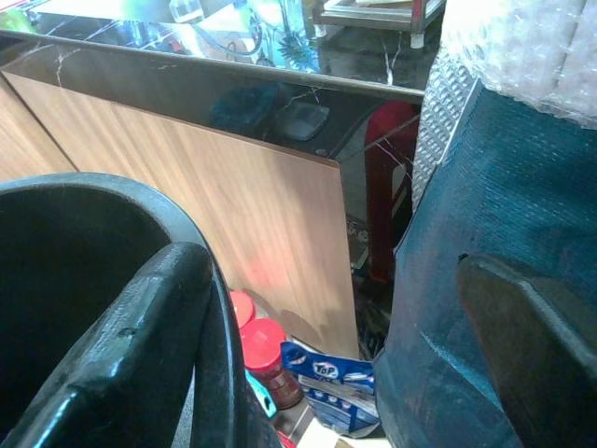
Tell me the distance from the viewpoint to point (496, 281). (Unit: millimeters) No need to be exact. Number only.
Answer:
83
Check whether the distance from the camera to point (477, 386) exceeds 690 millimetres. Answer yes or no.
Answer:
no
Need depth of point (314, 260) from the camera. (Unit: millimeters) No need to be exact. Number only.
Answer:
628
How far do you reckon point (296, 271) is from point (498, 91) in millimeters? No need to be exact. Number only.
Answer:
563
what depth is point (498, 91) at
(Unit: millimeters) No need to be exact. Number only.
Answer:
151
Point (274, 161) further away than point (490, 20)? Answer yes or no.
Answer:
yes
